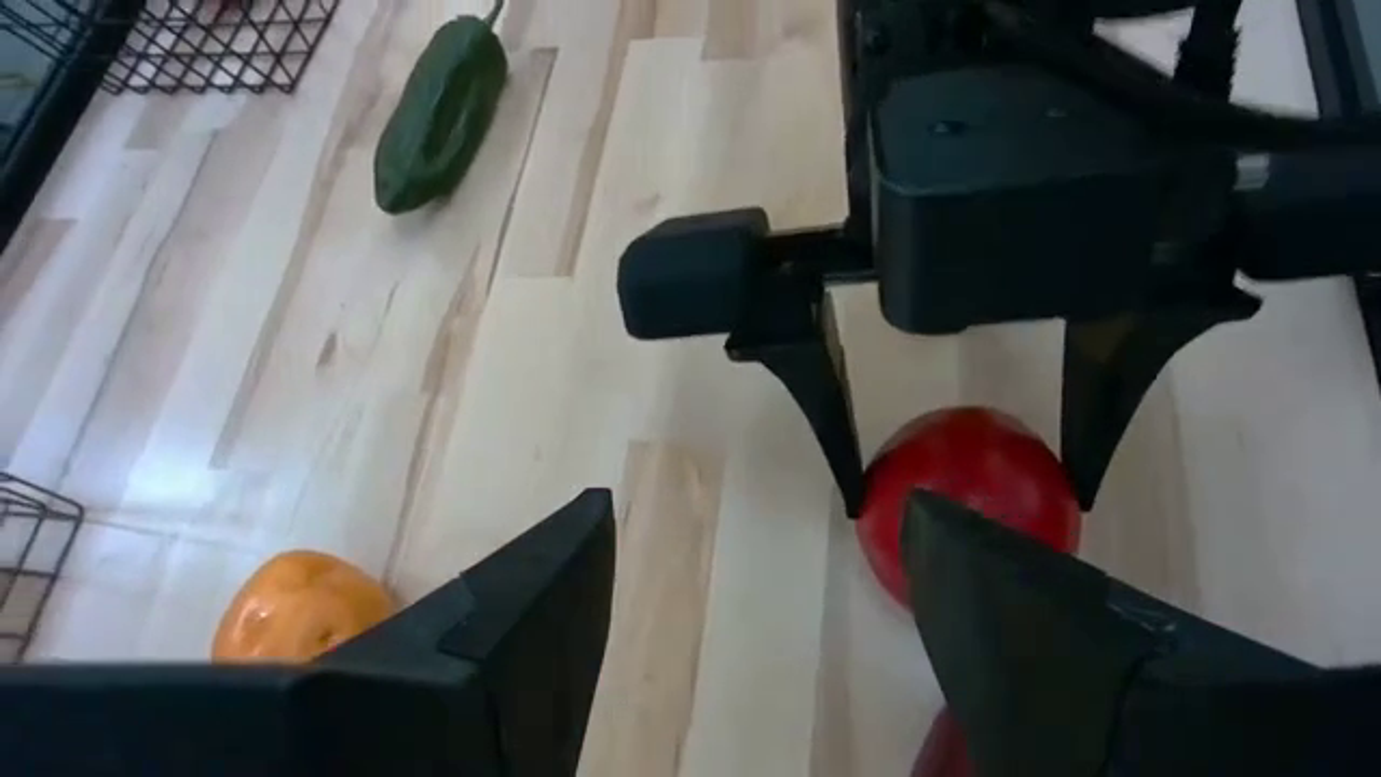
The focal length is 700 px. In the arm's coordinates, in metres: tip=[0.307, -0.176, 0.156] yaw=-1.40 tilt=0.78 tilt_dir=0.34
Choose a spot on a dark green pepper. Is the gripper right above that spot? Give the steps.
Dark green pepper: pixel (443, 115)
Going straight down, the gripper lands at: (802, 625)
Offset right in the picture ≈ -0.170 m
Offset up in the picture ≈ 0.258 m
Picture right, in the arm's axes = (cos(yaw), sin(yaw)) = (cos(-1.40), sin(-1.40)) = (0.170, -0.985)
Picture up, in the arm's axes = (-sin(yaw), cos(yaw)) = (0.985, 0.170)
Move = offset right × picture right + offset up × picture up = -0.170 × (0.170, -0.985) + 0.258 × (0.985, 0.170) = (0.225, 0.211) m
New position = tip + move = (0.307, -0.176) + (0.225, 0.211) = (0.532, 0.035) m
Distance to move = √(0.225² + 0.211²) = 0.308 m
Lined up (within 0.02 m)? 0.308 ≥ 0.02, so no
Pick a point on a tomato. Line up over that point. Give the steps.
Tomato: pixel (965, 454)
Going straight down, the gripper lands at: (802, 625)
Offset right in the picture ≈ 0.054 m
Offset up in the picture ≈ 0.042 m
Picture right, in the arm's axes = (cos(yaw), sin(yaw)) = (cos(-1.40), sin(-1.40)) = (0.170, -0.985)
Picture up, in the arm's axes = (-sin(yaw), cos(yaw)) = (0.985, 0.170)
Move = offset right × picture right + offset up × picture up = 0.054 × (0.170, -0.985) + 0.042 × (0.985, 0.170) = (0.051, -0.046) m
New position = tip + move = (0.307, -0.176) + (0.051, -0.046) = (0.358, -0.222) m
Distance to move = √(0.051² + (-0.046)²) = 0.069 m
Already lined up (within 0.02 m)? 0.069 ≥ 0.02, so no
